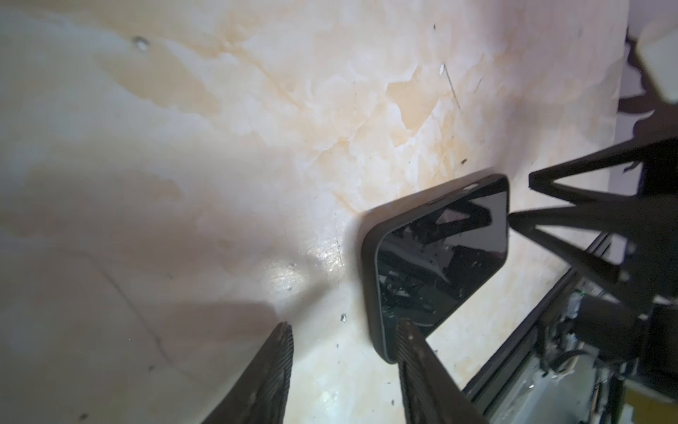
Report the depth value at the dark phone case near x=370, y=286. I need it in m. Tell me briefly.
Around 0.12 m.
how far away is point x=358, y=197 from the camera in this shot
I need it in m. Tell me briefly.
Roughly 0.12 m.
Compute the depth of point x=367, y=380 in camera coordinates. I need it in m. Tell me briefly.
0.13 m, roughly.
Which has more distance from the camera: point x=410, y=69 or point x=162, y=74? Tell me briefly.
I think point x=410, y=69.
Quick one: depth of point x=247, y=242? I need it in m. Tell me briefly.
0.09 m.
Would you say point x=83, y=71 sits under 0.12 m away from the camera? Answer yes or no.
yes
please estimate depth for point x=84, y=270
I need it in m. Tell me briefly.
Roughly 0.07 m.
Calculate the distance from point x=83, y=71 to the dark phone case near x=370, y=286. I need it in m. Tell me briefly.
My estimate is 0.12 m.
